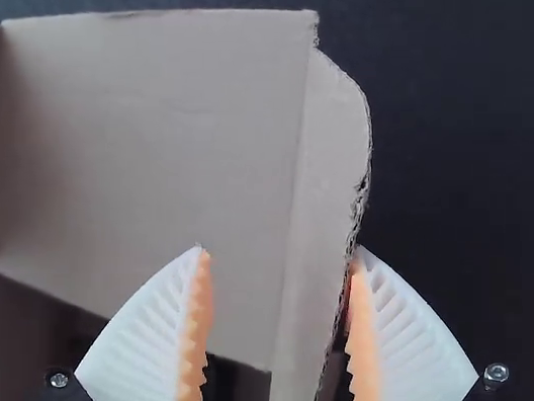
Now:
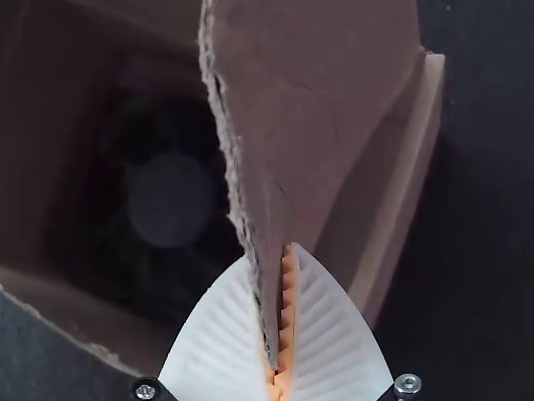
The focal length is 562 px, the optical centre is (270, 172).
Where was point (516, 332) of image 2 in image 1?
out of view
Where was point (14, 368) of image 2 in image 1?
out of view
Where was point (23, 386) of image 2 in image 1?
out of view
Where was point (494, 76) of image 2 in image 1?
hidden
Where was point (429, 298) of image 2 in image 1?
out of view
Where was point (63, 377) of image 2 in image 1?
out of view
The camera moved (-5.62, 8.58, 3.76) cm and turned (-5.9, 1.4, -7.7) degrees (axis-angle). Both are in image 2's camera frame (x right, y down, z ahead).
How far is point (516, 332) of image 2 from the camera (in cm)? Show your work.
Same point in image 1: out of view, so can't triangulate
Depth ~ 21.3 cm
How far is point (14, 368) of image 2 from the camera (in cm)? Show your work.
Same point in image 1: out of view, so can't triangulate
Depth ~ 28.1 cm
